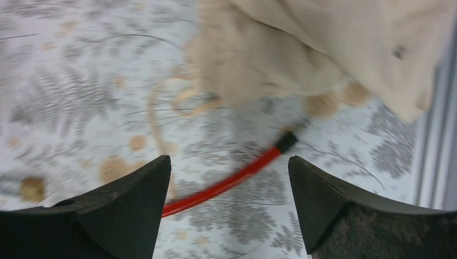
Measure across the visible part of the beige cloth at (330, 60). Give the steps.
Real size ~ 22.8 cm
Edges: (189, 60), (438, 60)
Size in pixels = 438 - 189 = 249 px
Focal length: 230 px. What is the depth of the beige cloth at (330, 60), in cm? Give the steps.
Distance = focal length * real size / size in pixels = 230 * 22.8 / 249 = 21.1 cm
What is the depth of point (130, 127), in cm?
30.2
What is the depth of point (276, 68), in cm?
21.3
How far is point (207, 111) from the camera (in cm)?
28.7
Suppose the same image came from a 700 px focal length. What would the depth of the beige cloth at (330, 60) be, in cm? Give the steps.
Distance = focal length * real size / size in pixels = 700 * 22.8 / 249 = 64.1 cm
